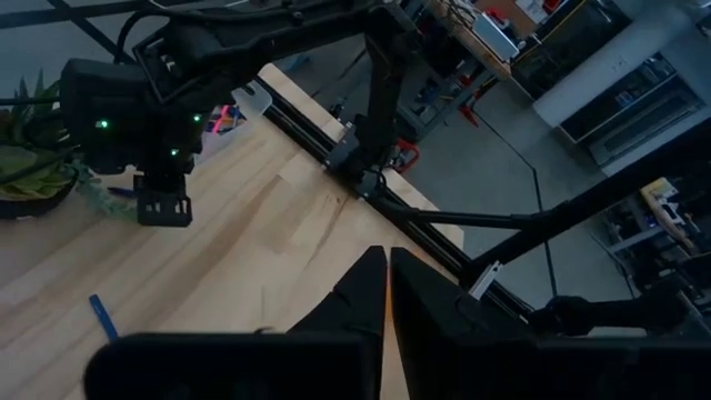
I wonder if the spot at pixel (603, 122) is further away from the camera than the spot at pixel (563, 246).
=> yes
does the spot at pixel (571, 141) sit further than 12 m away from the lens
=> no
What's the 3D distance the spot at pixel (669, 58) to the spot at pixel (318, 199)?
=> 6.84 m
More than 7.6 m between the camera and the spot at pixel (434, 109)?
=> no
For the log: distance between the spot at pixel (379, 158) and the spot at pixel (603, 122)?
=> 6.69 m
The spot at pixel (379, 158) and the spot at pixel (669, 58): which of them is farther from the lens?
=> the spot at pixel (669, 58)
